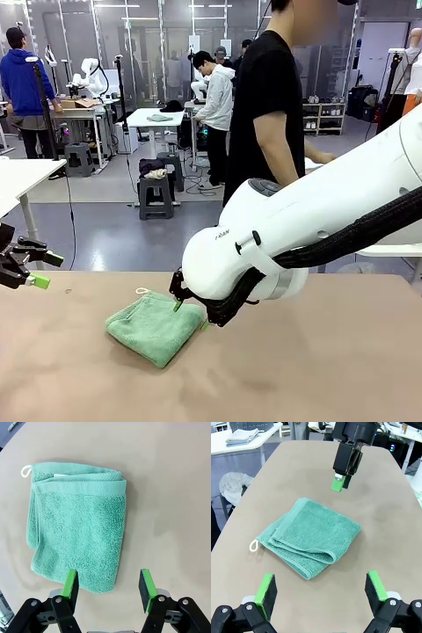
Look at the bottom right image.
From the lens, the towel at pixel column 310, row 535 is about 0.39 m away.
The spot at pixel column 319, row 459 has a depth from the camera of 0.69 m.
The scene depth at the spot at pixel column 219, row 461 is 2.69 m.
The estimated distance from the towel at pixel column 310, row 535 to the spot at pixel column 268, row 455 is 2.73 m.
In the depth comparison of the spot at pixel column 268, row 455 and the spot at pixel column 366, row 596, the closer one is the spot at pixel column 366, row 596.
From the lens, the spot at pixel column 336, row 588 is about 0.32 m away.
